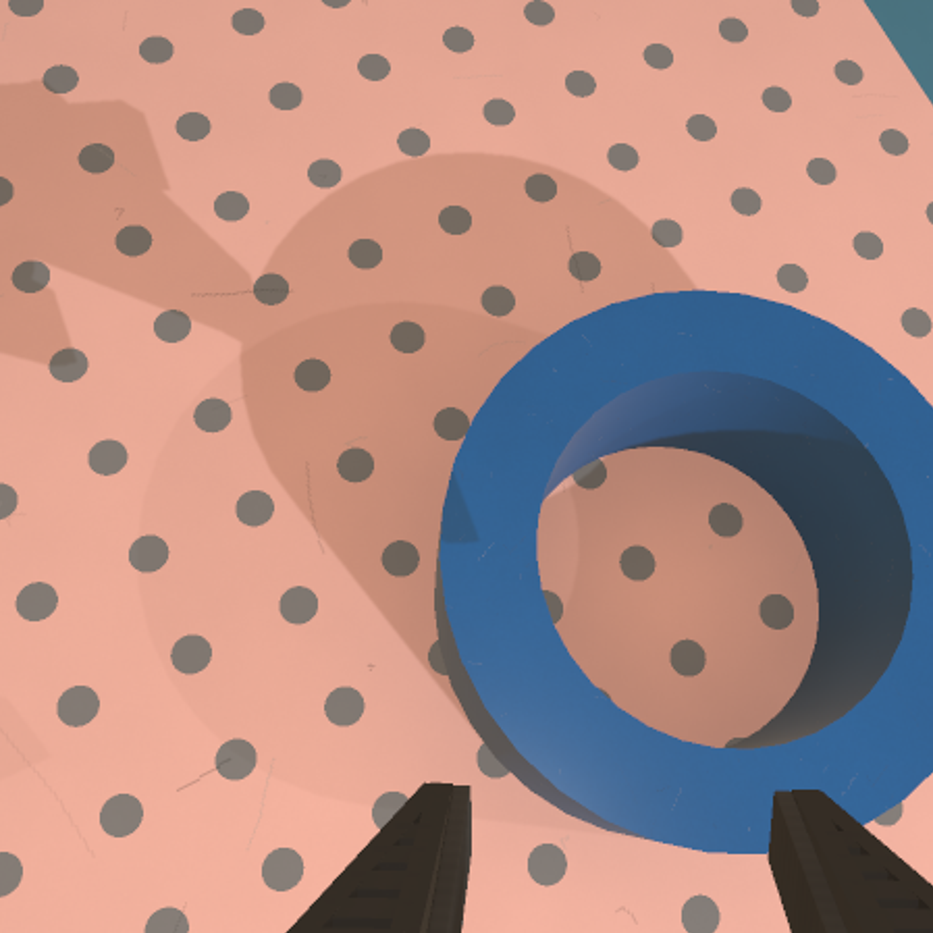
Relative to the gripper, the roll of tape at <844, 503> is on the right.
Viewed through the wrist-mounted camera, the surface at <298, 838> is displaced vertically from the gripper's boresight by 5 cm down.
The side-to-side move that centers the gripper on the surface at <896, 614> is 6 cm right.
The forward offset of the roll of tape from the gripper's fingertips along the tool axis is 10 cm.
To bring the tool in line with the surface at <298, 838>, nudge it left.
